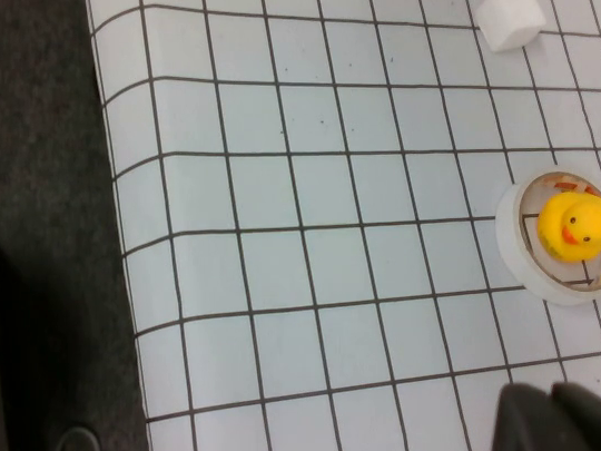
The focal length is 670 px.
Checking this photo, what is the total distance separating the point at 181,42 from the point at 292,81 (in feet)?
0.242

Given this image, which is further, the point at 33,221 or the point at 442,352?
the point at 33,221

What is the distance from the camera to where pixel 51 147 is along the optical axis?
1063 millimetres

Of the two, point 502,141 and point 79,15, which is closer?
point 502,141

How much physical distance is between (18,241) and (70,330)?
6.20 inches

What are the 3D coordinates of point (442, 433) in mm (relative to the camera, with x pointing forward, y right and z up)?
(393, 82, -121)

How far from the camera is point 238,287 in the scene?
0.382 metres

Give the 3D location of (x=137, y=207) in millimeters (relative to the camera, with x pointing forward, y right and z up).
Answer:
(395, -97, 11)

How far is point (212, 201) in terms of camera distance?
1.290 ft

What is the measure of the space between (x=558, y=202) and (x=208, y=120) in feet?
0.781

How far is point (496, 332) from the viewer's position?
0.424m

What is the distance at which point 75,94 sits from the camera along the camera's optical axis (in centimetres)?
110.1

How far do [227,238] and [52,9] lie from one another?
0.908 m

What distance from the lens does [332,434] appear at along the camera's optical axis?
1.221 ft

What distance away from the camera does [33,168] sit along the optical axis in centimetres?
104.3

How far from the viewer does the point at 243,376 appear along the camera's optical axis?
1.203 ft

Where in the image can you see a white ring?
(511, 242)

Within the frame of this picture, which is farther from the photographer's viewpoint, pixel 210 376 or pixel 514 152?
pixel 514 152
